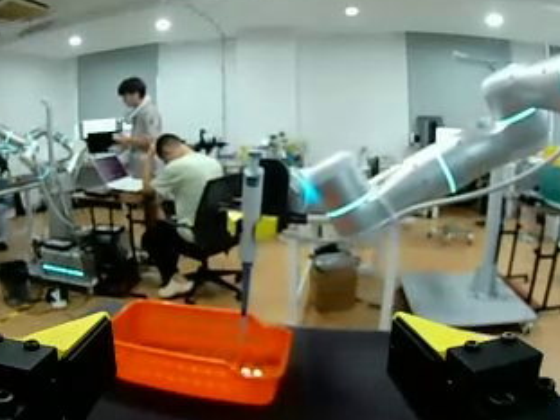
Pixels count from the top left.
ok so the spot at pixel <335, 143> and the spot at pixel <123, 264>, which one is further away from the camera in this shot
spot at pixel <335, 143>
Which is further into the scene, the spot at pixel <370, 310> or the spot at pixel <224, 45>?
spot at pixel <224, 45>
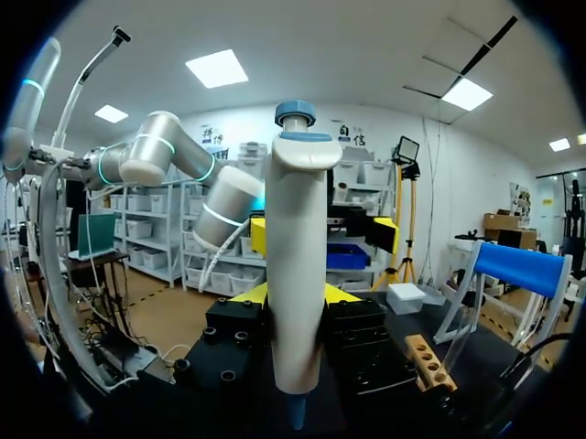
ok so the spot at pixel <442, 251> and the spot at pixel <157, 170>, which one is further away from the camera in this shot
spot at pixel <442, 251>
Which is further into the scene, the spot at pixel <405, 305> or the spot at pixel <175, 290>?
spot at pixel <175, 290>
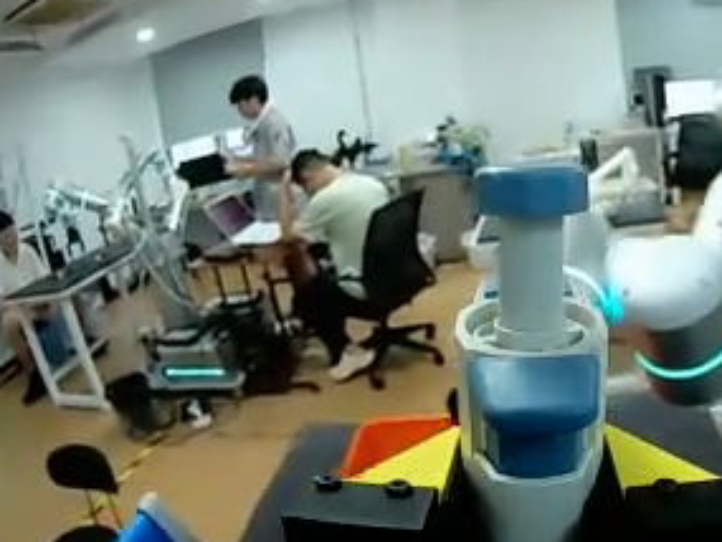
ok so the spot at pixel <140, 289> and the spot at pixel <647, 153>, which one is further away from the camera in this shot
spot at pixel <140, 289>
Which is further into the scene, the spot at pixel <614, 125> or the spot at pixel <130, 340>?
spot at pixel <614, 125>
